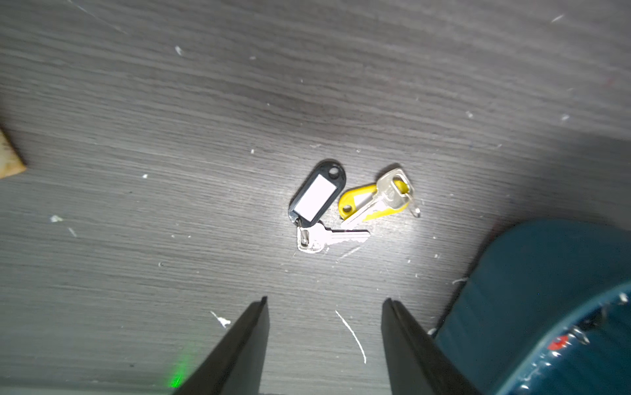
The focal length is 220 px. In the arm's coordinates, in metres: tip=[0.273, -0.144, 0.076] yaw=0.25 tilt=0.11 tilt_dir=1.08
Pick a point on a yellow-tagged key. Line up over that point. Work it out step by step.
Yellow-tagged key: at (372, 202)
Where the gripper would land: (312, 230)
Error right in the picture ≈ 0.040 m
Error up in the picture ≈ 0.021 m
Picture right, in the arm's axes = (cos(yaw), sin(yaw)) = (cos(0.25), sin(0.25)) = (0.969, 0.247)
Picture up, in the arm's axes = (-sin(yaw), cos(yaw)) = (-0.247, 0.969)
Move = error right × picture right + error up × picture up = 0.040 × (0.969, 0.247) + 0.021 × (-0.247, 0.969) = (0.034, 0.030) m
Target = tip + move = (0.273, -0.144) + (0.034, 0.030) = (0.307, -0.114) m
Length of the move = √(0.034² + 0.030²) = 0.045 m
Already lined up (within 0.02 m)? 0.045 ≥ 0.02, so no
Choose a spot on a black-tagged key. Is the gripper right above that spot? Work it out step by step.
Black-tagged key: at (318, 198)
Where the gripper would land: (312, 230)
Error right in the picture ≈ 0.004 m
Error up in the picture ≈ 0.024 m
Picture right, in the arm's axes = (cos(yaw), sin(yaw)) = (cos(0.25), sin(0.25)) = (0.969, 0.247)
Picture up, in the arm's axes = (-sin(yaw), cos(yaw)) = (-0.247, 0.969)
Move = error right × picture right + error up × picture up = 0.004 × (0.969, 0.247) + 0.024 × (-0.247, 0.969) = (-0.002, 0.024) m
Target = tip + move = (0.273, -0.144) + (-0.002, 0.024) = (0.271, -0.120) m
Length of the move = √((-0.002)² + 0.024²) = 0.024 m
Lined up (within 0.02 m)? 0.024 ≥ 0.02, so no
